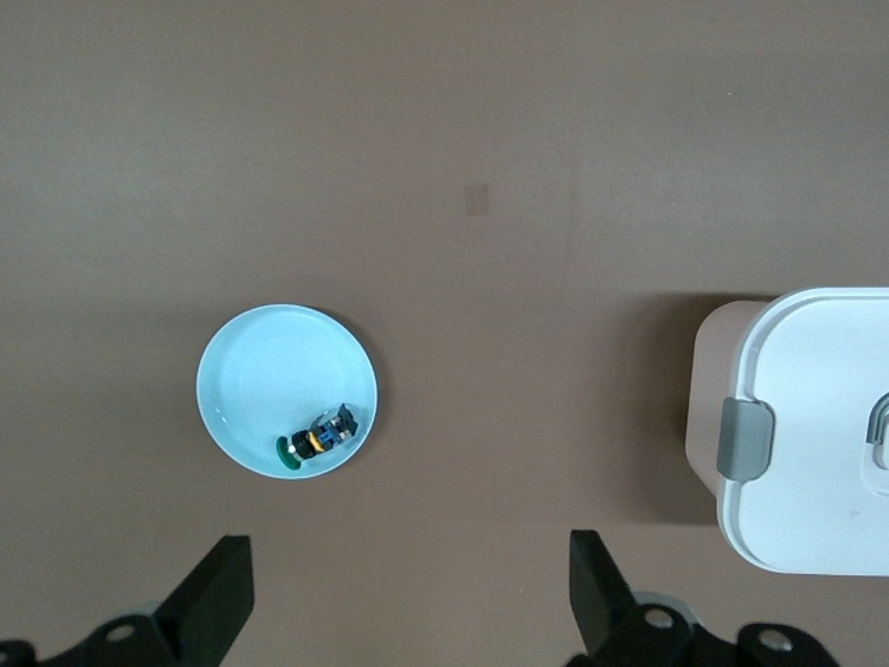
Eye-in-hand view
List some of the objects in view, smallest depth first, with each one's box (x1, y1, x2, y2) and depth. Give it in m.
1. white plastic storage box: [686, 288, 889, 575], 0.416 m
2. small toy figure: [276, 404, 358, 470], 0.514 m
3. light blue plate: [196, 304, 378, 479], 0.553 m

